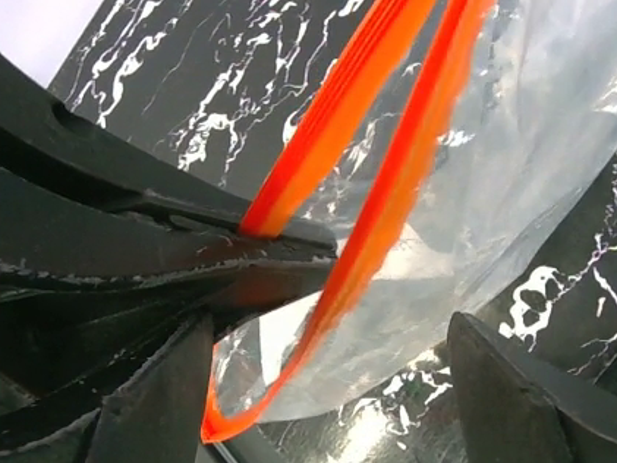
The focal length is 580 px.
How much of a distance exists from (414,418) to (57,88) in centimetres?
50.5

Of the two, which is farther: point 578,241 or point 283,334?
point 283,334

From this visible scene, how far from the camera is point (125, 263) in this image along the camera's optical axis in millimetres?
107

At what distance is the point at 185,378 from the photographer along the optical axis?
0.124 metres

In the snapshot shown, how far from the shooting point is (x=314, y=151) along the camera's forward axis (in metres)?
0.115

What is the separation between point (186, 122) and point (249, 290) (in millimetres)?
390

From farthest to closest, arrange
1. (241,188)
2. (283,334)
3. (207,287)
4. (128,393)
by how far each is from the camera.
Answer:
1. (241,188)
2. (283,334)
3. (207,287)
4. (128,393)

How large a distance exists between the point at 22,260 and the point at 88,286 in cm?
1.4

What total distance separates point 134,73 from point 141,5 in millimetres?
78

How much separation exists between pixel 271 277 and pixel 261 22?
399 millimetres

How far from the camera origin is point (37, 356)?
0.395 feet

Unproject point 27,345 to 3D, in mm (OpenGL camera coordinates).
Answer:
(-57, -23, -117)

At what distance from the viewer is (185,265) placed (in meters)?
0.118

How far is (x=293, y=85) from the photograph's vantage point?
45.8 cm

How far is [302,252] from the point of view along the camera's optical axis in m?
0.147

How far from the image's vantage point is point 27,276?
0.283ft

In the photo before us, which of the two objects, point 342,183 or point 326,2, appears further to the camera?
point 326,2

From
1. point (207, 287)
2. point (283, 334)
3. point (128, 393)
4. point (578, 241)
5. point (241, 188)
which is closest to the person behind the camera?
point (128, 393)

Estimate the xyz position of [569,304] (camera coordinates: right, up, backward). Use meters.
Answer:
(0.147, -0.041, -0.314)

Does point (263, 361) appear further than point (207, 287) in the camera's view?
Yes

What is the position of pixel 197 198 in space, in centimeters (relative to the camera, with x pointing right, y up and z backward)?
(-2.5, 0.7, -13.0)

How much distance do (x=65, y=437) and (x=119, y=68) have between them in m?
0.557

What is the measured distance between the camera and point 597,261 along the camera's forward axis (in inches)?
12.30
